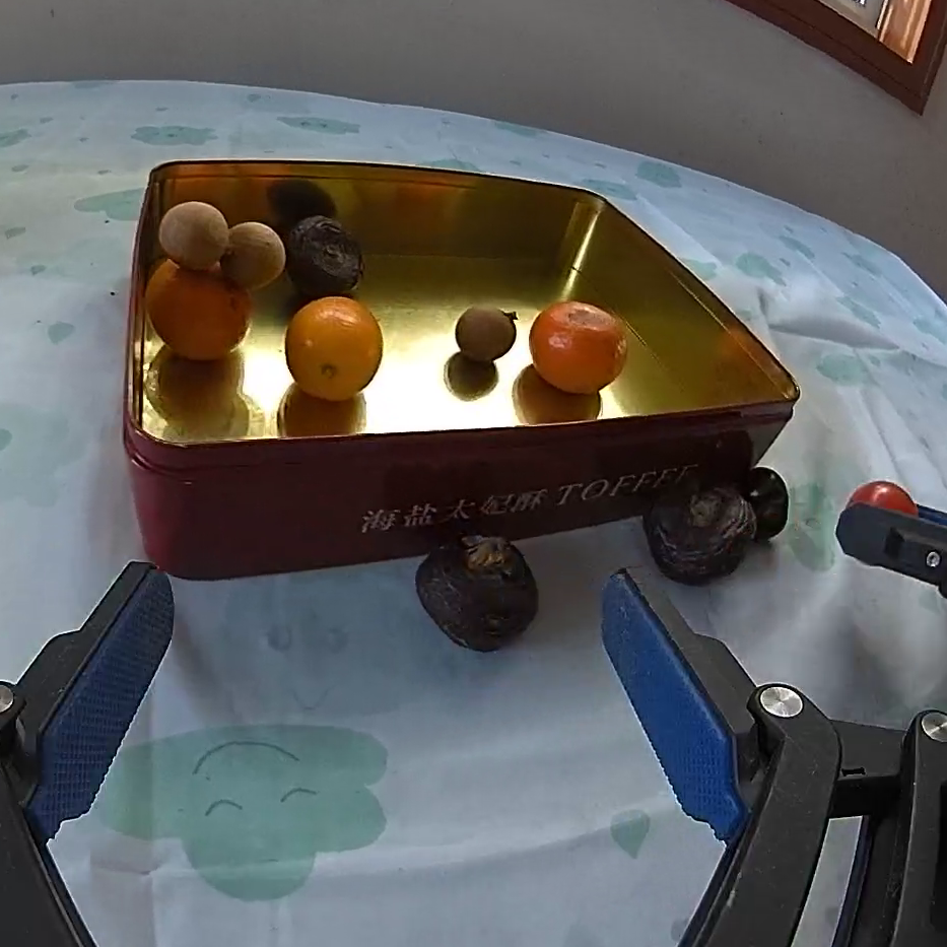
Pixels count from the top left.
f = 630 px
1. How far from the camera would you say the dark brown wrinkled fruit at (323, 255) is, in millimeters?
264 mm
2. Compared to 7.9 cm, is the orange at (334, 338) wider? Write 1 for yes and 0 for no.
0
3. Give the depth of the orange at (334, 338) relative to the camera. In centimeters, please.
21.0 cm
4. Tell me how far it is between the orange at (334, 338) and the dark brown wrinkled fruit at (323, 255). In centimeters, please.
6.9 cm
